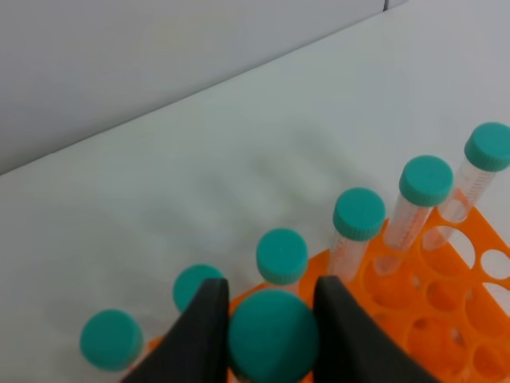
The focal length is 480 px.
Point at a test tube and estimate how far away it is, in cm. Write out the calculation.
Pixel: (282, 251)
Edges: (257, 253), (306, 265)
Span in pixels = sqrt((306 - 257)^2 + (265 - 253)^2) = 50 px
Physical span: about 2.0 cm
Depth = focal length * physical span / span in pixels = 480 * 2.0 / 50 = 19.2 cm
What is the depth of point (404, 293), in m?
0.263
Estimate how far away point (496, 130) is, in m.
0.220
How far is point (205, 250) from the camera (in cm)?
32.8
